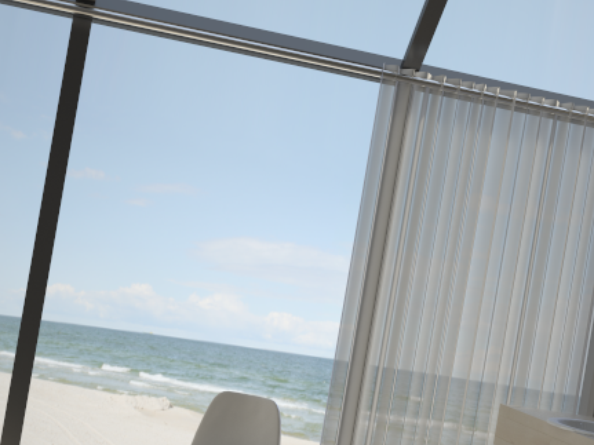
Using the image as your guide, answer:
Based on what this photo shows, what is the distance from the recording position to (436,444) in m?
5.13

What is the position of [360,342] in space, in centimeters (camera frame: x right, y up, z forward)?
(27, -50, 511)

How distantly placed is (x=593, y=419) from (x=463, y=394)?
0.55 m

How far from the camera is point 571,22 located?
15.3 m

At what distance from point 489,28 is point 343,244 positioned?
3305mm

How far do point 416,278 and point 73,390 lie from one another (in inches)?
418

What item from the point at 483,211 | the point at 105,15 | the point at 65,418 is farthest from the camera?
the point at 65,418

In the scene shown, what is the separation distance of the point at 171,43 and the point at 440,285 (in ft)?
35.1

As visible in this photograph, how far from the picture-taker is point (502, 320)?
17.1 ft

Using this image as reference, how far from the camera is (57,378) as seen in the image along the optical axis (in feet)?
49.4

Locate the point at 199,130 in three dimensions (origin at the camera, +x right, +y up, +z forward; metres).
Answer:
(-1.21, 1.15, 15.35)

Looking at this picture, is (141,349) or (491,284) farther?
(141,349)

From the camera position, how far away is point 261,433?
476cm

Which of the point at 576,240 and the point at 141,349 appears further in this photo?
the point at 141,349

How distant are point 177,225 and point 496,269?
1038 cm

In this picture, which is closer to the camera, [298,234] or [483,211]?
[483,211]

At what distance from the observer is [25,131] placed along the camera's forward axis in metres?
15.0

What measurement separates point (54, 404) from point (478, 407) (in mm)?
10597

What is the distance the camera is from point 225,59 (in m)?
15.4

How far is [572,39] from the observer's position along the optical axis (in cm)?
1532

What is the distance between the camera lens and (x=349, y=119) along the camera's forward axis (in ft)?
50.7

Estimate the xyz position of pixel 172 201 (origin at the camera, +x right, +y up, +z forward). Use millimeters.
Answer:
(-1533, 252, 15296)

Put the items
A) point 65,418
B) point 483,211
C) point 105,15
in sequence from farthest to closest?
point 65,418, point 483,211, point 105,15
